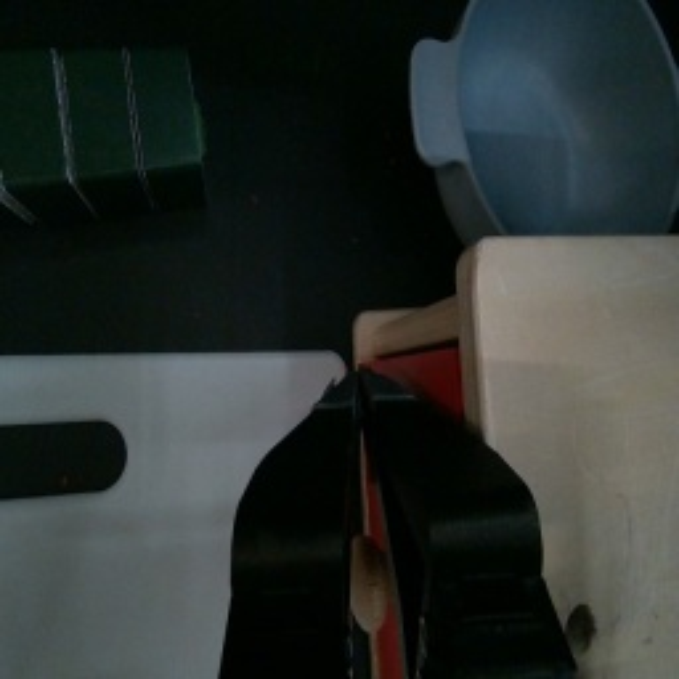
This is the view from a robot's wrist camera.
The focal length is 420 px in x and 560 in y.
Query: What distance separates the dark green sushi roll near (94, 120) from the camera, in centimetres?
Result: 17.0 centimetres
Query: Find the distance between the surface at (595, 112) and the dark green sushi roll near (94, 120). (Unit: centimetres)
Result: 29.5 centimetres
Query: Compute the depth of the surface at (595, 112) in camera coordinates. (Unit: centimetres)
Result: 27.3 centimetres
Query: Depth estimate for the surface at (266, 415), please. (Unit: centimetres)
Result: 21.8 centimetres
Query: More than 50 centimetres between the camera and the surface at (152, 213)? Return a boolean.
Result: false
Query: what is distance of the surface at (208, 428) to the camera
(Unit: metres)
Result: 0.210 metres
